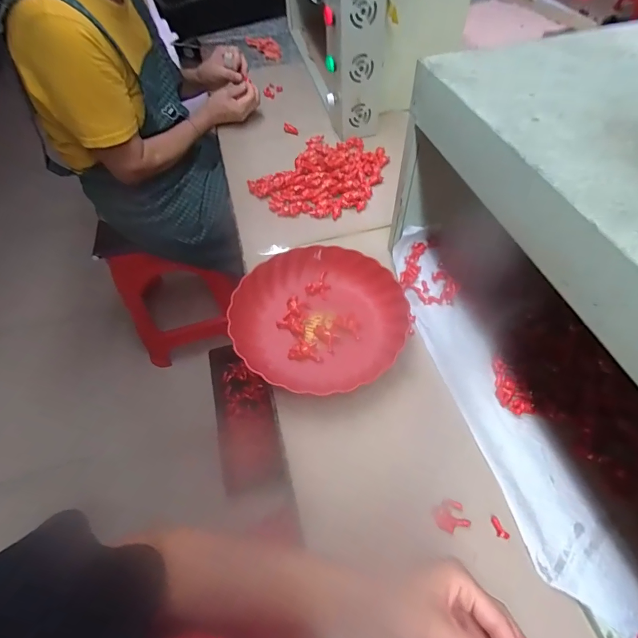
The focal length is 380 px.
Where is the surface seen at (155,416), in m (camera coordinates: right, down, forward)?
(-0.561, 0.336, 1.292)

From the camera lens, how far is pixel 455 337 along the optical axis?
51.9 centimetres

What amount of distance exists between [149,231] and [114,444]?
28.86 inches

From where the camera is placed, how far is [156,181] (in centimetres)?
83.9

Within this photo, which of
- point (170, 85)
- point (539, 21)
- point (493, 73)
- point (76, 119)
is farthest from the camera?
point (539, 21)

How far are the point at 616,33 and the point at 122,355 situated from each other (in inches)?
51.82

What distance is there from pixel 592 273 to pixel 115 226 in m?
1.016

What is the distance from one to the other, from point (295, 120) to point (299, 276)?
0.489m

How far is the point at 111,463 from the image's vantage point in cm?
122.6

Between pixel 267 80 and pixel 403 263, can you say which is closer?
pixel 403 263

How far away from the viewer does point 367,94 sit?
756 millimetres

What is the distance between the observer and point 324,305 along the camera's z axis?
0.580 metres

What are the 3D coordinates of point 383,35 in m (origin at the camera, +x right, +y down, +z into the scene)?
(0.117, -0.518, 0.688)

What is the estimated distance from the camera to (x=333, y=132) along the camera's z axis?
850 mm

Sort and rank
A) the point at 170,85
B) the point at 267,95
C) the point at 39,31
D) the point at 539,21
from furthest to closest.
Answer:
the point at 539,21 → the point at 267,95 → the point at 170,85 → the point at 39,31

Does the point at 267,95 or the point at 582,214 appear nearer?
the point at 582,214

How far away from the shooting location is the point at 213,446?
3.686ft

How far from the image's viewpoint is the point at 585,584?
1.181ft

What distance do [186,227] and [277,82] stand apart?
454 mm

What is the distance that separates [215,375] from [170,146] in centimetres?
70.2

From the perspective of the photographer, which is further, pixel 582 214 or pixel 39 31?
pixel 39 31

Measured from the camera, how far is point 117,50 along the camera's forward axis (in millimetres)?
649

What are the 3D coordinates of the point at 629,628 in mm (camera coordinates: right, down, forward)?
(278, 277, 337)
